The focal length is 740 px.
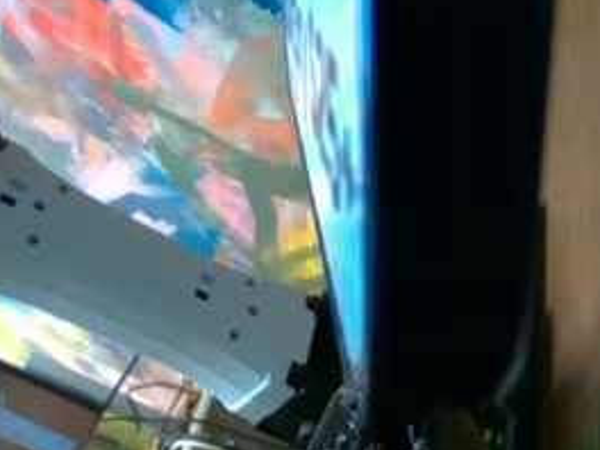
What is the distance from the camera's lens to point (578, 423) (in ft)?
1.403

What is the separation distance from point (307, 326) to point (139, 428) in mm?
1722

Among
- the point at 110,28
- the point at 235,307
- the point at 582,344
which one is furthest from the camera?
the point at 110,28

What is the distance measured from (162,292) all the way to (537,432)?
0.249m

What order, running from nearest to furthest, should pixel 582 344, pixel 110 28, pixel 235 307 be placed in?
pixel 235 307 < pixel 582 344 < pixel 110 28

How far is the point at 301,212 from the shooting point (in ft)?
4.160

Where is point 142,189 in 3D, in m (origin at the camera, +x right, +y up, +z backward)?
(-0.272, 0.064, -1.322)

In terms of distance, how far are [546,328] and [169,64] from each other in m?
0.732

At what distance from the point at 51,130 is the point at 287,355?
37.69 inches

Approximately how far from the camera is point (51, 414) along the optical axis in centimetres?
174.2

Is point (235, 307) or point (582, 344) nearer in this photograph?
point (235, 307)

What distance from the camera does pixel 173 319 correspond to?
391mm

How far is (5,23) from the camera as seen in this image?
1083 millimetres

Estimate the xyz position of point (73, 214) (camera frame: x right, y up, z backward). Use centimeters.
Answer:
(-11.2, 0.6, -38.3)

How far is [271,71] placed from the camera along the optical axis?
3.385 ft

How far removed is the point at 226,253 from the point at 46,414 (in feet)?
2.141

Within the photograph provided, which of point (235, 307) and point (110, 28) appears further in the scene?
point (110, 28)

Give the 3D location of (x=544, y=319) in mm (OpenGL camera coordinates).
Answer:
(173, -66, -510)

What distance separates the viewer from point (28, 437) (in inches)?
74.26

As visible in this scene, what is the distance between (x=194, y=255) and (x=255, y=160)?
0.799 m

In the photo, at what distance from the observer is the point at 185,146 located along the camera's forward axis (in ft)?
3.943

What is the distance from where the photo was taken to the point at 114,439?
2171mm

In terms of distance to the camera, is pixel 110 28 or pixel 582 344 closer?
pixel 582 344
